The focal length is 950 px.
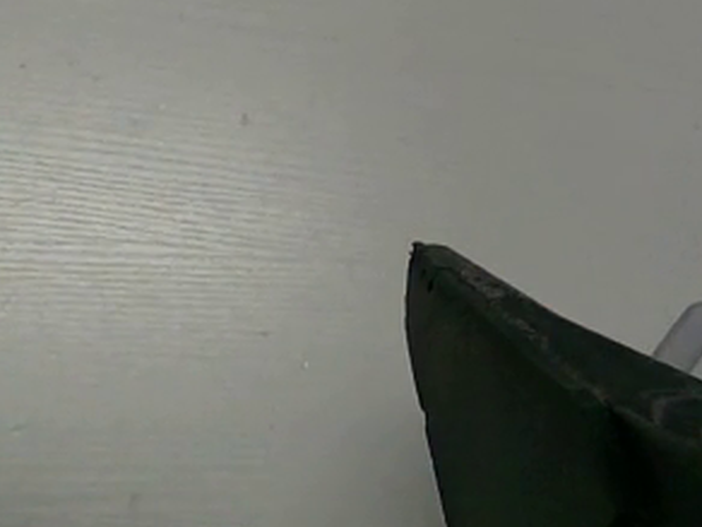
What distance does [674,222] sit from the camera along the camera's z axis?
1.429 feet

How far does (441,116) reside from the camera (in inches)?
15.93

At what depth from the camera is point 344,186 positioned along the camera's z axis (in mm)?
386

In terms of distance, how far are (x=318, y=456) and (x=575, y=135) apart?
6.95 inches

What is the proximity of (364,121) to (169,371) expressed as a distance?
0.423 ft

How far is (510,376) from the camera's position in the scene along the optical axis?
11.0 cm

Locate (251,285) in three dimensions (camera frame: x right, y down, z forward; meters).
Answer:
(-0.039, 0.008, 0.367)

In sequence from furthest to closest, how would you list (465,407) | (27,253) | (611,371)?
(27,253)
(465,407)
(611,371)

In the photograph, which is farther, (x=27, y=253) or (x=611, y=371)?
(x=27, y=253)

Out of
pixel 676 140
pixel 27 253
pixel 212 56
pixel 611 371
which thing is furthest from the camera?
pixel 676 140

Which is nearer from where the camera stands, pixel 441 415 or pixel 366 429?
pixel 441 415

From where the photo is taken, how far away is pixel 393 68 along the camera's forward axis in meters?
0.400

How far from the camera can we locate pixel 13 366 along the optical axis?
1.091 feet

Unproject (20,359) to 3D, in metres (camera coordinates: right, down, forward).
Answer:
(-0.119, 0.036, 0.334)

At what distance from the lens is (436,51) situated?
0.408m

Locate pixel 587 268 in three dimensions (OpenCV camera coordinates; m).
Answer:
(0.096, 0.001, 0.418)

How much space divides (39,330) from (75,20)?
123mm

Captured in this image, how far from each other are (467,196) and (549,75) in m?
0.069

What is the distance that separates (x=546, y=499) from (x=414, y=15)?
0.332m

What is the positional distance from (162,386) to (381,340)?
0.088 meters

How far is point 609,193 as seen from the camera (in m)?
0.427

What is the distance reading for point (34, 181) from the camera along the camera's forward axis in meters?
0.343

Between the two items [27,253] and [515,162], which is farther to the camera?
[515,162]
